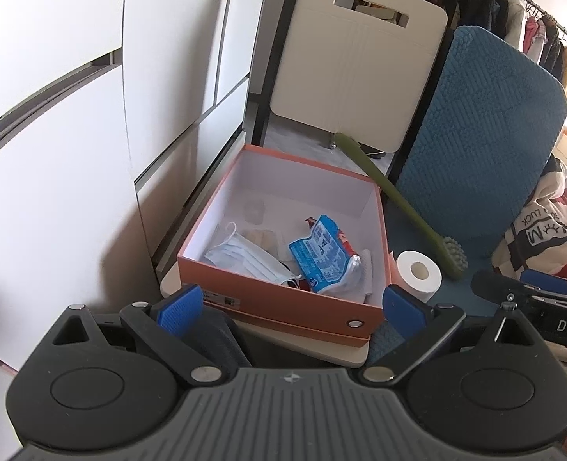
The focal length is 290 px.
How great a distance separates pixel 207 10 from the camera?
0.434m

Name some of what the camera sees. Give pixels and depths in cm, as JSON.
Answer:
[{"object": "orange box", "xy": [286, 298], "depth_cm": 39.8}, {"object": "blue snack packet", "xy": [325, 255], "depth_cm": 49.5}, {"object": "white face mask", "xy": [243, 255], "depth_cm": 49.0}]

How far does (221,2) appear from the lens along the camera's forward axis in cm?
46.6

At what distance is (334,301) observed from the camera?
1.261 feet

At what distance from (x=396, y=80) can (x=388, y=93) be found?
0.033 m

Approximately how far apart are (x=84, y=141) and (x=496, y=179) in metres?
0.774

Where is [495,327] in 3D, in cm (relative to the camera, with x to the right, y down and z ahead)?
(6.8, 3.2, 7.2)

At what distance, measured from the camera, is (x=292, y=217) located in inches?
24.63

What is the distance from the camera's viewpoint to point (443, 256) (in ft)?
1.892

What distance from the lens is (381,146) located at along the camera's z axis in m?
0.590

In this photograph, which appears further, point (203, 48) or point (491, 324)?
point (203, 48)

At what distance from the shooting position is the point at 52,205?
0.252 metres

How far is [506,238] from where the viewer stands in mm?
596

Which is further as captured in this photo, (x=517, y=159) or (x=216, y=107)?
(x=216, y=107)

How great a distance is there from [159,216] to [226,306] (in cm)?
29.1

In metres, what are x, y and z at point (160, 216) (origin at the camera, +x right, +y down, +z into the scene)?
(-0.273, -0.029, 0.612)

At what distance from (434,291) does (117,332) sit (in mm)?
457

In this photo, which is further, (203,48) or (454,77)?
(203,48)
